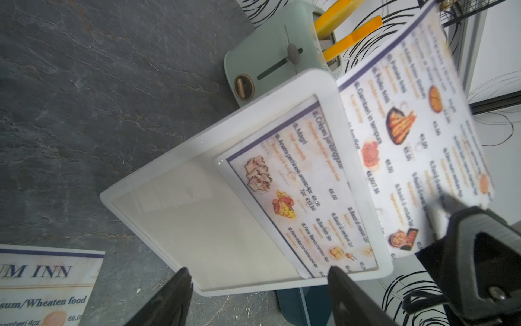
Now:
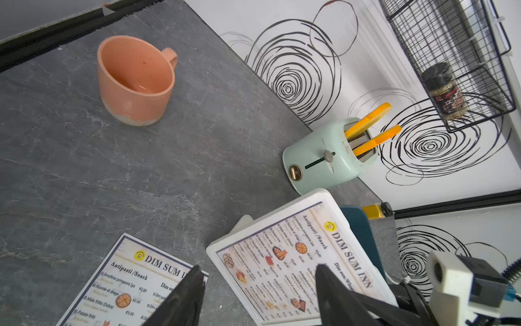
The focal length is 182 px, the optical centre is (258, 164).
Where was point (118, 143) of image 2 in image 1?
out of view
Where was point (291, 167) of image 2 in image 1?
[238, 78]
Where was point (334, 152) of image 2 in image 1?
[301, 49]
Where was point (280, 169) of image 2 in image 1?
[222, 83]
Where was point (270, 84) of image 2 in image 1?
out of view
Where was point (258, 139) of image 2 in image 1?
[181, 29]
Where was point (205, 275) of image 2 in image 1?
[98, 256]
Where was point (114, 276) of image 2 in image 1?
out of view
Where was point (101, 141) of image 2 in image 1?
out of view
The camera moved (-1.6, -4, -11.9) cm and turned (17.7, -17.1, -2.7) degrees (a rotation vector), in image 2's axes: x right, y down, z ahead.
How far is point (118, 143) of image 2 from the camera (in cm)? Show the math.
Same point in image 1: out of view, so can't triangulate
Depth by eye ≈ 28.1 cm
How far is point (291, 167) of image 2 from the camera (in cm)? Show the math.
Same point in image 1: (238, 78)
Lens distortion: small, but non-square pixels can throw off triangulation
Depth by eye ≈ 43.8 cm
